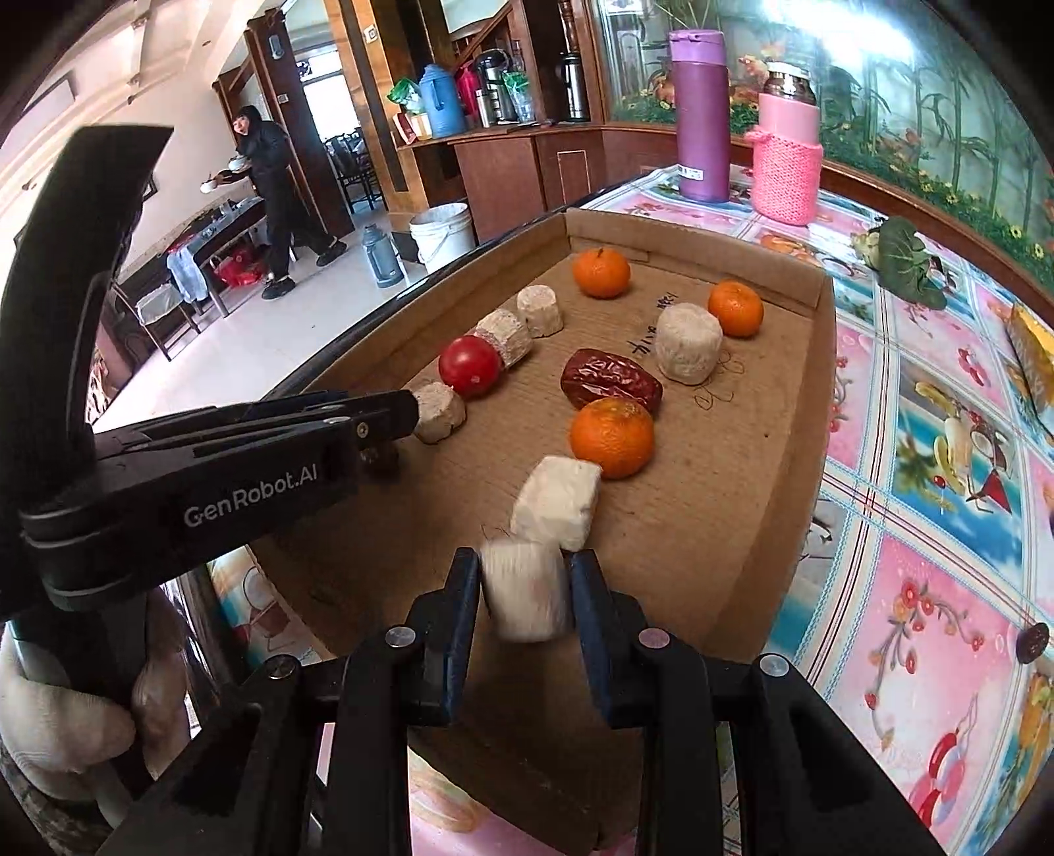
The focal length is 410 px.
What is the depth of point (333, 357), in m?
0.258
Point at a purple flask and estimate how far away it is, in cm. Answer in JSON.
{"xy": [708, 174], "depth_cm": 33.4}
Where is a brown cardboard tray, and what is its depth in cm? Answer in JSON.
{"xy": [700, 536], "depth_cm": 13.7}
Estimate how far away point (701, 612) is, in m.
0.121
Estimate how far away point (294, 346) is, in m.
1.847
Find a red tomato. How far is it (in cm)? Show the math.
Position in the image: (470, 363)
Opposite edges: (447, 345), (491, 385)
Span in pixels = sqrt((491 - 447)**2 + (385 - 345)**2) = 59 px
Actual span ~ 2.9 cm
Distance from the camera = focal length * actual span / span in pixels = 410 * 2.9 / 59 = 20.2 cm
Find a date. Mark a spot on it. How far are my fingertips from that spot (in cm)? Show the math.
Where the fingertips would meet: pixel (524, 565), depth ~ 12.9 cm
Date: pixel (594, 373), depth ~ 16.5 cm
Ahead = object depth - fingertip depth = 16.5 - 12.9 = 3.6 cm
Right of the fingertips ~ 3.0 cm
Down from the fingertips ~ -7.1 cm
Total distance = sqrt(ahead**2 + right**2 + down**2) = sqrt(3.6**2 + 3.0**2 + (-7.1)**2) = 8.5 cm
